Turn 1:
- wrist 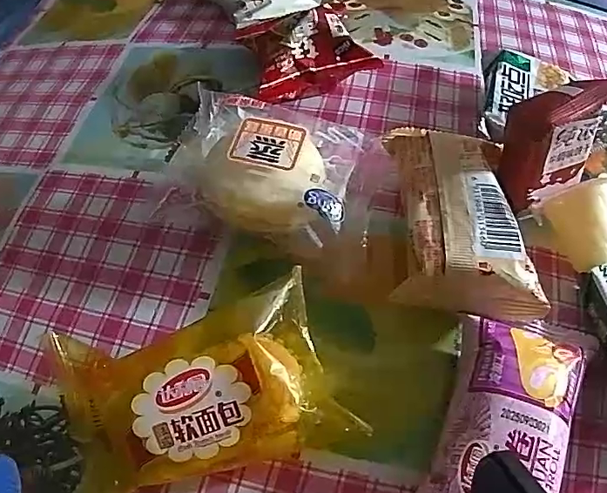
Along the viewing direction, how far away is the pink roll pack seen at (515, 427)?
16.6 centimeters.
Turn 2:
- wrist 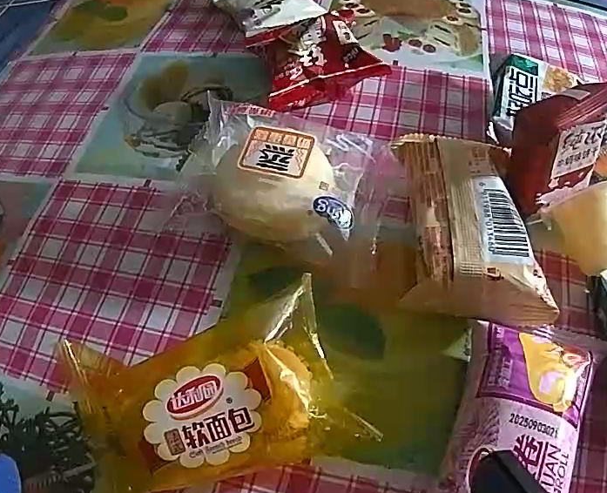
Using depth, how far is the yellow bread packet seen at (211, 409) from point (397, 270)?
11.4 centimeters.
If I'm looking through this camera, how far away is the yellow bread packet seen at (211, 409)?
17.6 centimeters.
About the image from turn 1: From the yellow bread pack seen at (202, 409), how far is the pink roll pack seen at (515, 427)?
10.9 centimeters.
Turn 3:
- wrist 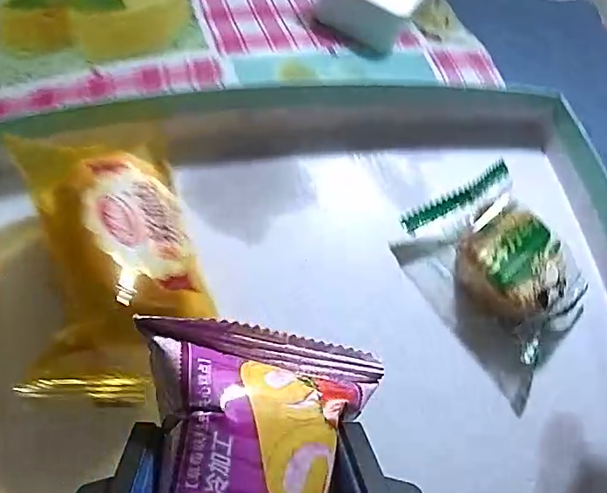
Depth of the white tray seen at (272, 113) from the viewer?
22.8 centimeters.
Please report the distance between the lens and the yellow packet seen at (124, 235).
15.5 centimeters.
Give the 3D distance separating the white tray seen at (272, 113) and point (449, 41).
15.2 centimeters.
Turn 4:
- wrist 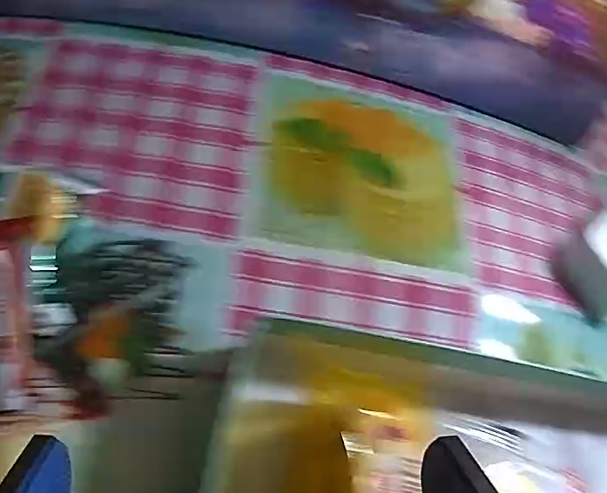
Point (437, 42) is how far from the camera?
30.6 centimeters.
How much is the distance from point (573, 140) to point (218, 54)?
25.2 centimeters.
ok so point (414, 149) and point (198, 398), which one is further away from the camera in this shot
Point (414, 149).
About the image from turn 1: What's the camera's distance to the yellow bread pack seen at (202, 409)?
17.3 centimeters.
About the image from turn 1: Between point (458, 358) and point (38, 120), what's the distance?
29.7 centimeters.
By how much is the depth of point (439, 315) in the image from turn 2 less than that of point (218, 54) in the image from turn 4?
7.0 centimeters.
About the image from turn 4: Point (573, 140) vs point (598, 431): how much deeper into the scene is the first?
10.5 centimeters.
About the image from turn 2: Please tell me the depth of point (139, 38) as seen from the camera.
38.2 centimeters.
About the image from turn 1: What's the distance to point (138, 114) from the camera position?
31.7 centimeters.
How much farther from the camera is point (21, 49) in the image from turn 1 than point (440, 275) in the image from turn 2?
17.7 centimeters.
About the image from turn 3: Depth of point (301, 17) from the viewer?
28.9 centimeters.
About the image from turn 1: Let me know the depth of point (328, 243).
22.8 centimeters.
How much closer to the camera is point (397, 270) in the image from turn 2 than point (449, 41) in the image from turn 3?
6.2 centimeters.
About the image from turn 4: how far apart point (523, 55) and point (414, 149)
10.3 centimeters.
